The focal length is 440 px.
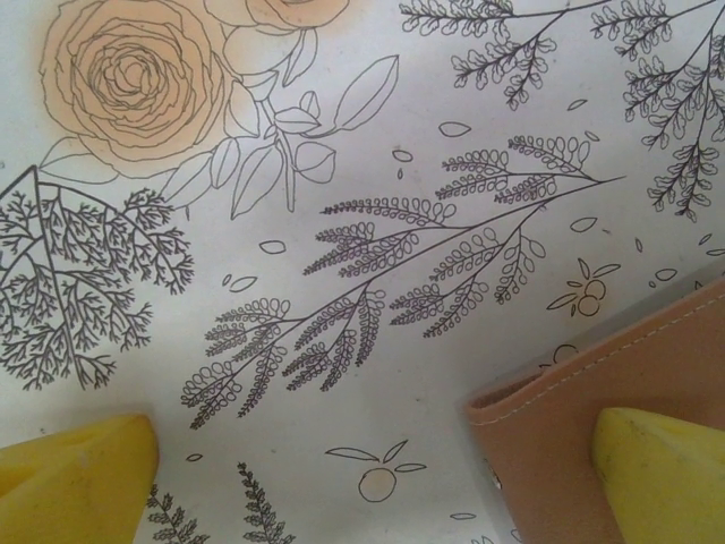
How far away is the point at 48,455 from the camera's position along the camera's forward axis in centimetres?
7.4

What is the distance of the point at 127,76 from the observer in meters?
0.093

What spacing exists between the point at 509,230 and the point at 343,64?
5.2 centimetres

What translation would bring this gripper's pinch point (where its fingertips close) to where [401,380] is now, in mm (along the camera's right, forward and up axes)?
(6, 5, 10)

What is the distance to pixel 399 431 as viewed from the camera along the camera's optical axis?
99mm

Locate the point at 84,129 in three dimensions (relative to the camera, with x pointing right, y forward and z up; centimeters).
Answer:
(-6.0, 9.2, 3.0)

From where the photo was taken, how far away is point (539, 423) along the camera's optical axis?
0.093m

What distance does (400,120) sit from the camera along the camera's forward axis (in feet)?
0.319

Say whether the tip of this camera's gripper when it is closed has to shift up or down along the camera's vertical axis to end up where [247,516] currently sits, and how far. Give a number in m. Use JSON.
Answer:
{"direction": "down", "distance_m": 0.020}

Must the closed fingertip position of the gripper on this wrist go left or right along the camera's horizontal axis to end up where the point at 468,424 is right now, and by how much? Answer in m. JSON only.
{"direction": "right", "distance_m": 0.021}

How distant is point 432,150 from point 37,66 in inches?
3.34

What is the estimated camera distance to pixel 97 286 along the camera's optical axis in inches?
3.67

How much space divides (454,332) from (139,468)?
7.2 cm

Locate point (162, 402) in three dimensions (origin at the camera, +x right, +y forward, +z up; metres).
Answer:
(-0.044, 0.095, -0.028)

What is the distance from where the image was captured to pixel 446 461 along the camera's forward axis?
100 mm

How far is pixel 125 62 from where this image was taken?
0.092 m

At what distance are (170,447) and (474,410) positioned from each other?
0.219 feet

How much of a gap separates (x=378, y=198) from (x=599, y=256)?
0.174ft

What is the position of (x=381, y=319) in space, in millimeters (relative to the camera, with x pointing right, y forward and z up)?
(3, 98, -10)

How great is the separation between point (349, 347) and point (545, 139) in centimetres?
6.5

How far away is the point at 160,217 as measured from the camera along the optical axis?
9.4 cm

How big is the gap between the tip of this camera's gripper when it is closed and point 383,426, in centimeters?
0.6
